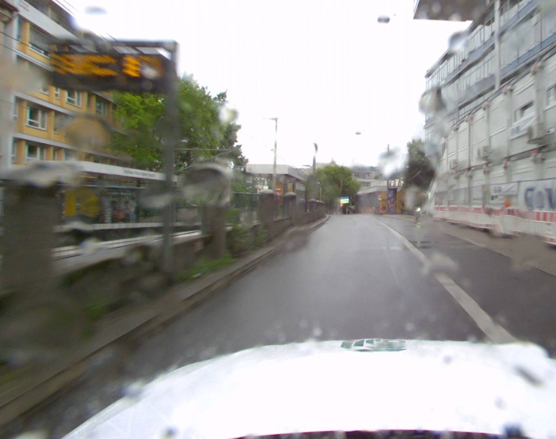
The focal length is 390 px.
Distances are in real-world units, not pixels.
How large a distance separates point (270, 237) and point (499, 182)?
8.90 meters

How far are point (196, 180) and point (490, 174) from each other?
6614cm

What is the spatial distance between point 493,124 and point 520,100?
8.68 feet

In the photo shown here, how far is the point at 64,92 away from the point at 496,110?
47.0 feet

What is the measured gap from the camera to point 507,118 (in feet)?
43.5

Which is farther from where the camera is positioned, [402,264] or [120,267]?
[402,264]

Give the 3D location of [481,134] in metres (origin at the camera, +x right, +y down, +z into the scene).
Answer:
(9.26, -3.83, 16.27)

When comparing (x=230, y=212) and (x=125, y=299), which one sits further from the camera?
(x=230, y=212)

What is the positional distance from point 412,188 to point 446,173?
37.2 meters

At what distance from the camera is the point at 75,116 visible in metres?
44.9

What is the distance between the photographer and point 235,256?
9.44m

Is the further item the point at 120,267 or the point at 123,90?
the point at 123,90

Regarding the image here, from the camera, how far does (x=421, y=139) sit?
5954cm

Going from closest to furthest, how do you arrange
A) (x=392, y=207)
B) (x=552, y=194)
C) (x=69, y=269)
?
(x=69, y=269) → (x=552, y=194) → (x=392, y=207)

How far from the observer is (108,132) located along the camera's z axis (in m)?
46.8

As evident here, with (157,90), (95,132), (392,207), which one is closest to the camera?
(157,90)

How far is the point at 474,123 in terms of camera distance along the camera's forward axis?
17059 mm

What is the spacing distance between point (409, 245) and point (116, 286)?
831 centimetres

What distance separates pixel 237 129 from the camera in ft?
188

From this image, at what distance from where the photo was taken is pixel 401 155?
192 feet

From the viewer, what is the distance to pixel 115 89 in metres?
6.48

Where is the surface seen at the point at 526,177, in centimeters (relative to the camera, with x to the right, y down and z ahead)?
(831, -136, 1175)

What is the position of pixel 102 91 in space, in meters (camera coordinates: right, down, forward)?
(-2.59, -1.97, 6.70)
